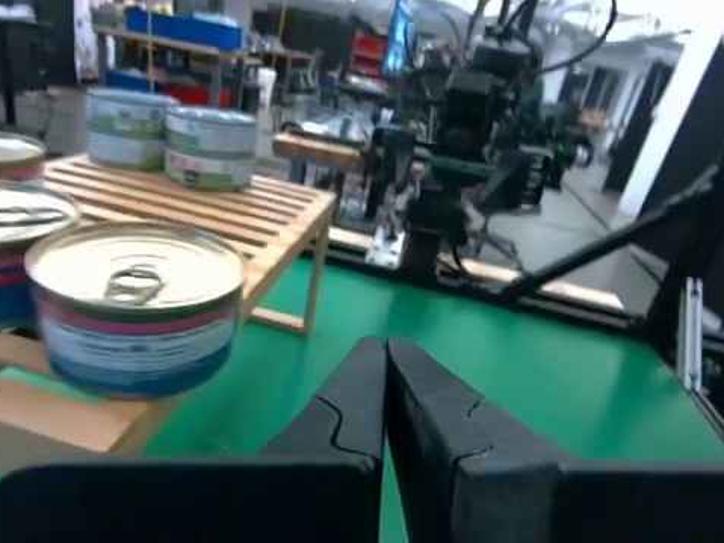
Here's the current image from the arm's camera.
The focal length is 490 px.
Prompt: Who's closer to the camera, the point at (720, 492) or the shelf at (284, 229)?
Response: The point at (720, 492)

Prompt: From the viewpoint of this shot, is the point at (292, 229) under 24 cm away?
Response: No

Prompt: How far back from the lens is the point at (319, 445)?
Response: Approx. 5.9 cm

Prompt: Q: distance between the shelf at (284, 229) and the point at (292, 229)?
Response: Approx. 0.7 cm

